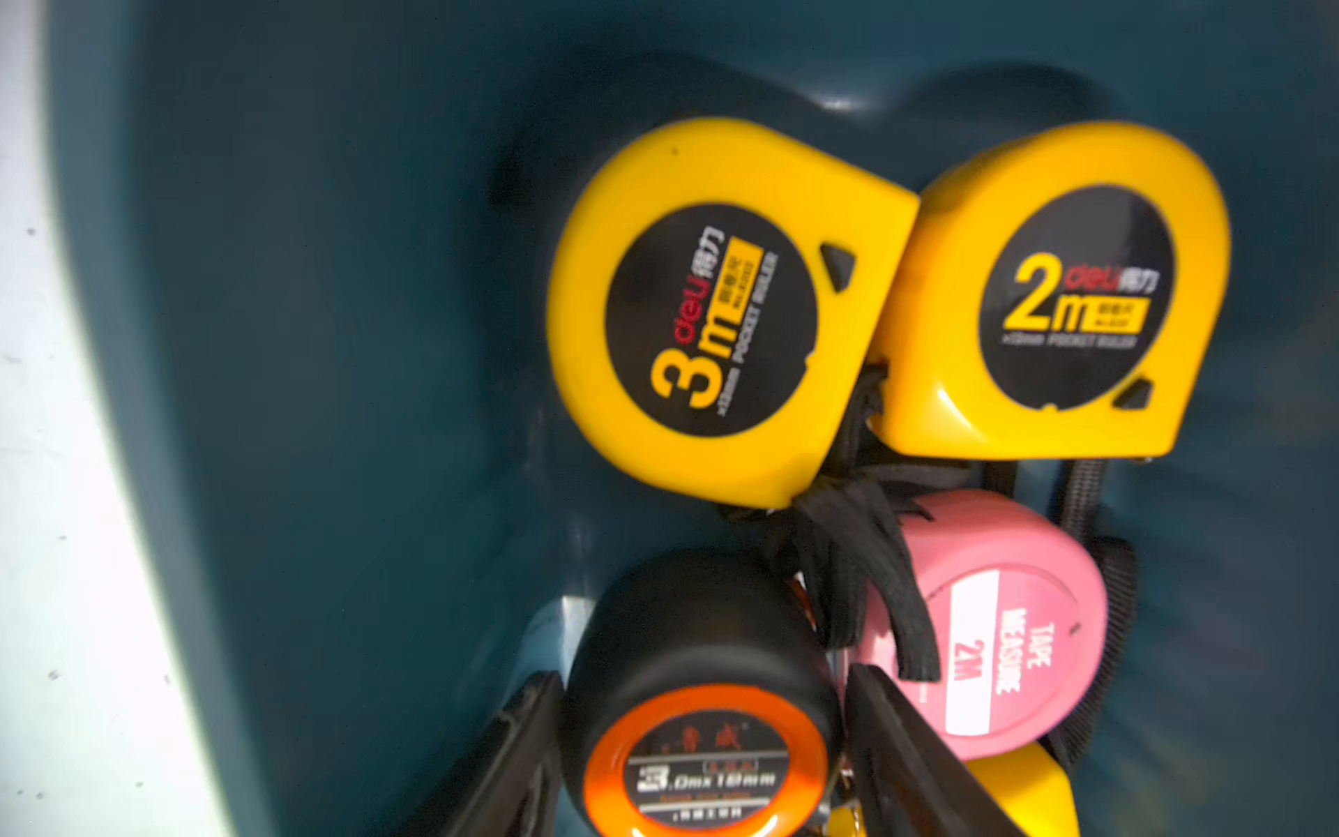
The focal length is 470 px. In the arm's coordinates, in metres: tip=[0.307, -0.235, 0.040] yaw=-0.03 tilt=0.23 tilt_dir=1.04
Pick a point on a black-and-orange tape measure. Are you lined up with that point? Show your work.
Black-and-orange tape measure: at (696, 623)
Spot straight below the gripper: (684, 683)
Error right in the picture ≈ 0.000 m
Error up in the picture ≈ 0.020 m
Picture right, in the arm's axes = (cos(yaw), sin(yaw)) = (cos(-0.03), sin(-0.03)) = (1.000, -0.030)
Picture up, in the arm's axes = (-sin(yaw), cos(yaw)) = (0.030, 1.000)
Move = error right * picture right + error up * picture up = 0.000 * (1.000, -0.030) + 0.020 * (0.030, 1.000) = (0.001, 0.020) m
Goal = tip + move = (0.307, -0.235) + (0.001, 0.020) = (0.308, -0.215) m
Distance to move = sqrt(0.001^2 + 0.020^2) = 0.02002 m
Lined up (within 0.02 m)? 0.02002 >= 0.02, so no
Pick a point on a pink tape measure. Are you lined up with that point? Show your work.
Pink tape measure: at (1015, 637)
Spot straight below the gripper: (684, 683)
Error right in the picture ≈ 0.071 m
Error up in the picture ≈ 0.004 m
Picture right, in the arm's axes = (cos(yaw), sin(yaw)) = (cos(-0.03), sin(-0.03)) = (1.000, -0.030)
Picture up, in the arm's axes = (-sin(yaw), cos(yaw)) = (0.030, 1.000)
Move = error right * picture right + error up * picture up = 0.071 * (1.000, -0.030) + 0.004 * (0.030, 1.000) = (0.071, 0.002) m
Goal = tip + move = (0.307, -0.235) + (0.071, 0.002) = (0.378, -0.233) m
Distance to move = sqrt(0.071^2 + 0.002^2) = 0.071 m
Lined up (within 0.02 m)? 0.071 >= 0.02, so no
